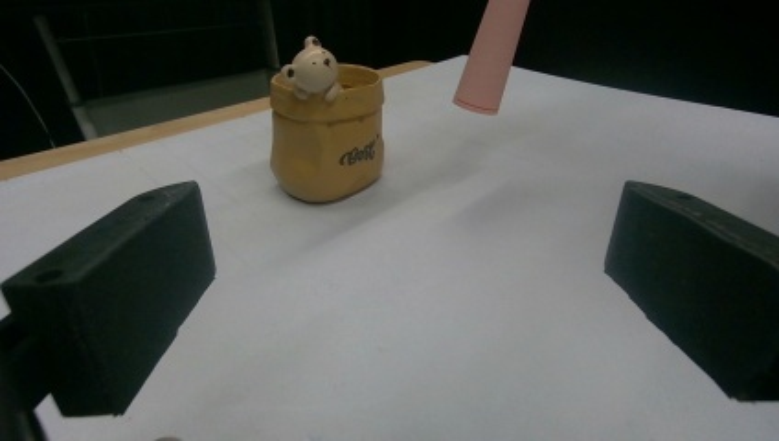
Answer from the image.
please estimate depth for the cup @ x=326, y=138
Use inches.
Maybe 10.1 inches.
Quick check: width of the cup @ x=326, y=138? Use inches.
Approximately 2.9 inches.
